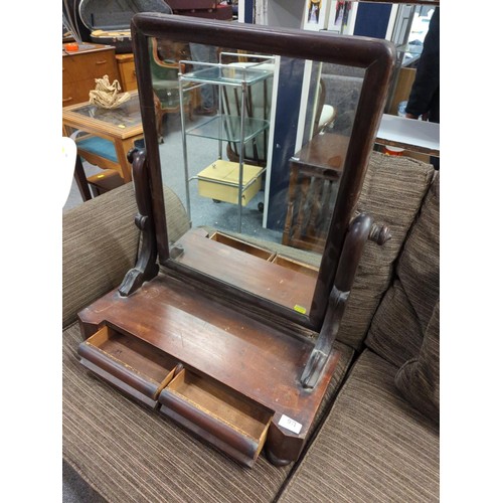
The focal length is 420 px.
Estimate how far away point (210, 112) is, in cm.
87.6
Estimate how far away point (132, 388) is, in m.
0.791
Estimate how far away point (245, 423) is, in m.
0.749
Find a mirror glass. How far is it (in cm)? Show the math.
Location: (254, 161)
Opposite edges: (229, 44), (280, 304)
Size in pixels = √((280 − 229)² + (304 − 44)²) = 265 px
Physical size ≈ 54.2 cm
Distance = focal length × physical size ÷ size in pixels = 420 × 54.2 ÷ 265 = 85.9 cm
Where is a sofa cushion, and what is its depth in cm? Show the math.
Location: (389, 210)
Opposite edges: (353, 347), (405, 158)
Size in pixels = √((405 − 353)² + (347 − 158)²) = 196 px
Physical size ≈ 41.9 cm
Distance = focal length × physical size ÷ size in pixels = 420 × 41.9 ÷ 196 = 89.8 cm
